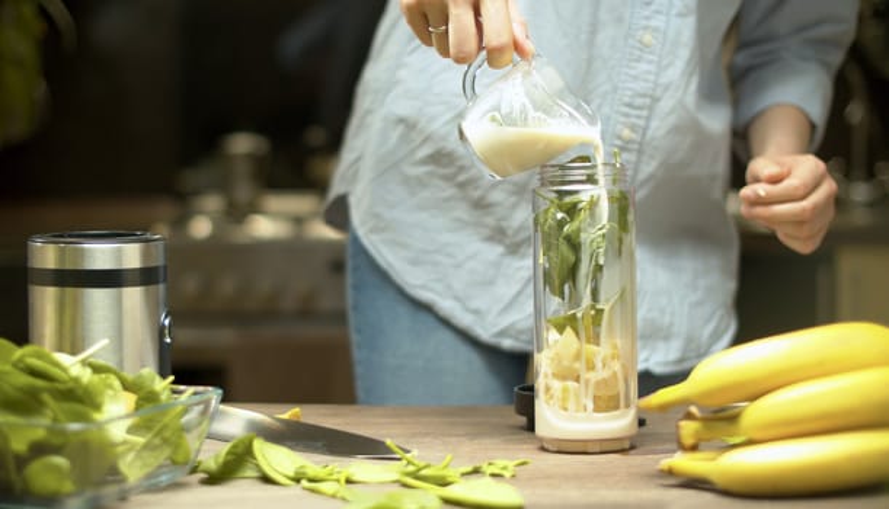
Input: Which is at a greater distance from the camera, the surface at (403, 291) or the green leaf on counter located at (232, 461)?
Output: surface at (403, 291)
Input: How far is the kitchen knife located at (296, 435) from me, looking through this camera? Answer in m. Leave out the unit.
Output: 1.58
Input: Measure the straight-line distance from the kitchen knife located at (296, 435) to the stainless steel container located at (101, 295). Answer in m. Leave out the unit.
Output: 0.18
